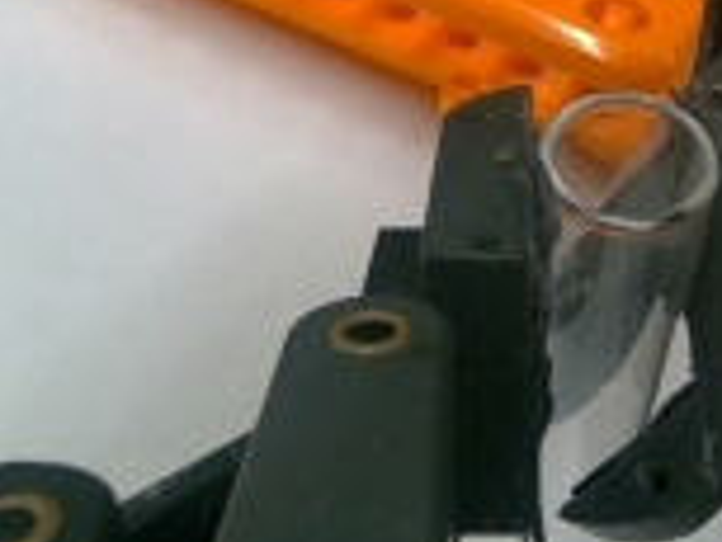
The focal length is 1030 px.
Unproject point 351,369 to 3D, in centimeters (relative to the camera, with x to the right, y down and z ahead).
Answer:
(0.0, 0.7, 7.1)

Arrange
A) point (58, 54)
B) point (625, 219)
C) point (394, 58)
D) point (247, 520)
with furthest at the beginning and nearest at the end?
point (58, 54), point (394, 58), point (625, 219), point (247, 520)

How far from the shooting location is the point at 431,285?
7.9 cm

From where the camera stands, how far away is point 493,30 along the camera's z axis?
269mm

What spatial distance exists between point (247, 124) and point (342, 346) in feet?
0.780

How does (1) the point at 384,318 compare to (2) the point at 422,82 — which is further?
(2) the point at 422,82

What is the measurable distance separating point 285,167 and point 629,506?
20.3cm

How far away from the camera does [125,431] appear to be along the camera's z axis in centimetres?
23.9

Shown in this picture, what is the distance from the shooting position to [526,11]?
0.262 m

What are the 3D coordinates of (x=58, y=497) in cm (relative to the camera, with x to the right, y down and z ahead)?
(-1.8, 1.3, 6.6)

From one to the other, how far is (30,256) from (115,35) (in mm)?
92

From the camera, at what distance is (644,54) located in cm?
25.2

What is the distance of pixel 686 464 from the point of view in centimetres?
10.0

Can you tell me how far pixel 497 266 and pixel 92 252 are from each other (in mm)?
210

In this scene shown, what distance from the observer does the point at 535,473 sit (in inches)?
3.34

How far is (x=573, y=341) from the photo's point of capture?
94 millimetres

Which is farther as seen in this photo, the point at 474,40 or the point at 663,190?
the point at 474,40
